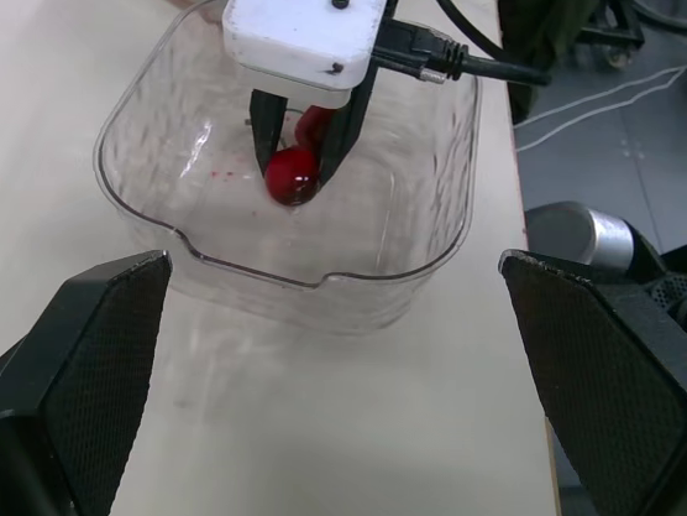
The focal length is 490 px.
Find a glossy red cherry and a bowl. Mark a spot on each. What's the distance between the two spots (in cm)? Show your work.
Glossy red cherry: pixel (293, 168), depth ≈ 24.7 cm
Bowl: pixel (339, 261), depth ≈ 25.3 cm
Difference in the image plane ≈ 5.3 cm
Depth difference = 25.3 - 24.7 = 0.6 cm
Straight-line distance = √(difference in the image plane² + depth difference²) = √(5.3² + 0.6²) = 5.3 cm
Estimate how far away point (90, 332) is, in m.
0.065
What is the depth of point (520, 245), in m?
0.267
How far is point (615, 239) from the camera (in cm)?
39.5
